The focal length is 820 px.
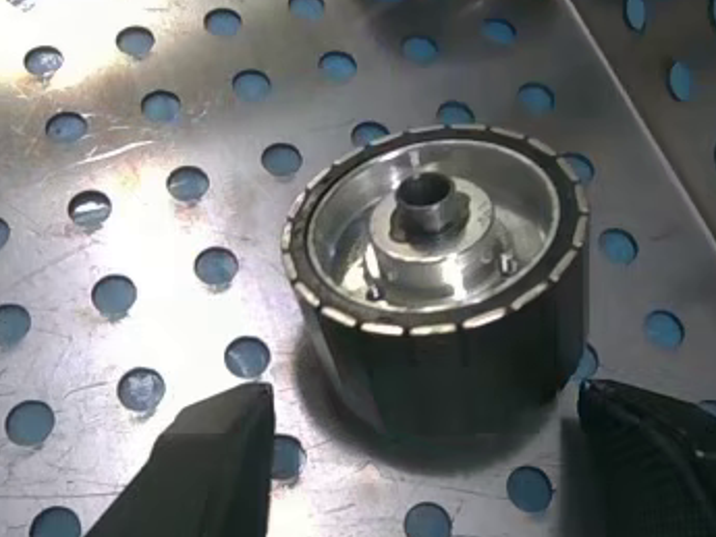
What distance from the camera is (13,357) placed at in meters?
0.110

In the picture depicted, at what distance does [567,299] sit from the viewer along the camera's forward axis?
96mm

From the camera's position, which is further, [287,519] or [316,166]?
[316,166]

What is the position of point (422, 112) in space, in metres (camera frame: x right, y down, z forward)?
(0.011, -0.026, 0.139)

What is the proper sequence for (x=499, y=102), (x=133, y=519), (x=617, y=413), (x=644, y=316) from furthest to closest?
1. (x=499, y=102)
2. (x=644, y=316)
3. (x=617, y=413)
4. (x=133, y=519)

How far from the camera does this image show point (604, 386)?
0.104 metres

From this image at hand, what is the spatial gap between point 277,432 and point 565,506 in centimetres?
4.0

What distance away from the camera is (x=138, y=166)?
129 mm

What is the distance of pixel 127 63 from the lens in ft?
0.457

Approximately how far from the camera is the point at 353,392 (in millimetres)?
105

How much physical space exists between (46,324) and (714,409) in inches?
3.74

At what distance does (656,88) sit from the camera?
135 millimetres

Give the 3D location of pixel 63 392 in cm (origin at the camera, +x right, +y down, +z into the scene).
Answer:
(-4.0, 1.7, 10.9)

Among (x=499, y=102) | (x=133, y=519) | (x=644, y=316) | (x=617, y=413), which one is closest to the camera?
(x=133, y=519)

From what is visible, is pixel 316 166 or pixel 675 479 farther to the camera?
pixel 316 166

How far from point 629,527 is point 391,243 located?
4.4cm

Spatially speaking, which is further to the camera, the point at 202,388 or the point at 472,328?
the point at 202,388

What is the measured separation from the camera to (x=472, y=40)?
14.7cm

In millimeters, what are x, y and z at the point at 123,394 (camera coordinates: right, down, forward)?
(-32, 18, 110)

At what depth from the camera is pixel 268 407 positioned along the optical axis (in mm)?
104

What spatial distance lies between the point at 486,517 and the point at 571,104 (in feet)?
0.240

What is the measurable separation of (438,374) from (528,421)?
24mm

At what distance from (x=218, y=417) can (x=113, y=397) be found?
0.022m
